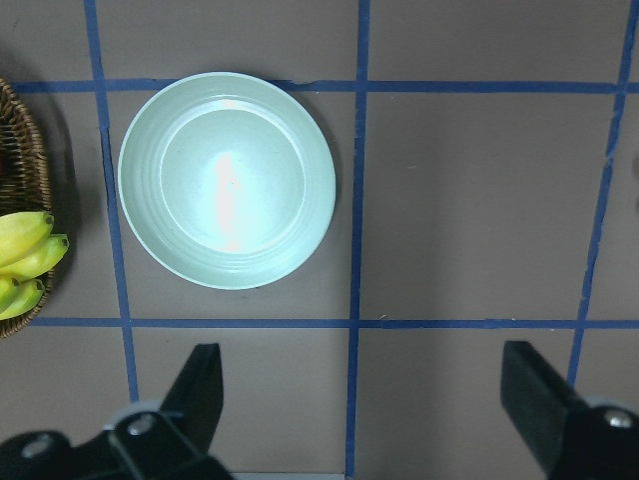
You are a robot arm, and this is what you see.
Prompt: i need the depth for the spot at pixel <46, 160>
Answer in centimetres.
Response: The estimated depth of the spot at pixel <46, 160> from the camera is 40.9 centimetres.

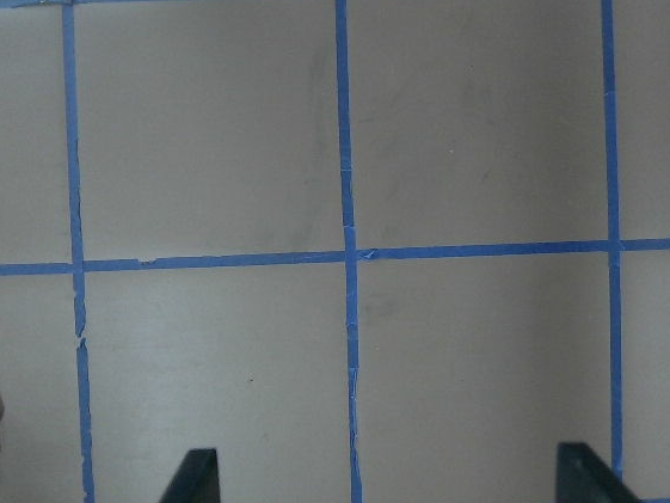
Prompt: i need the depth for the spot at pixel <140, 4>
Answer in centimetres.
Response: The estimated depth of the spot at pixel <140, 4> from the camera is 49.4 centimetres.

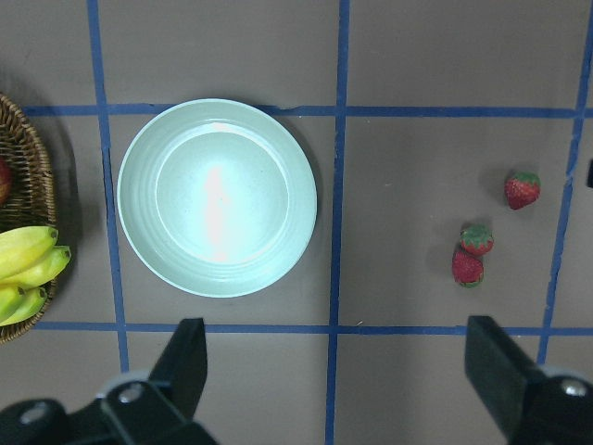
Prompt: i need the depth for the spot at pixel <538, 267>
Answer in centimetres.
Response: The estimated depth of the spot at pixel <538, 267> from the camera is 47.0 centimetres.

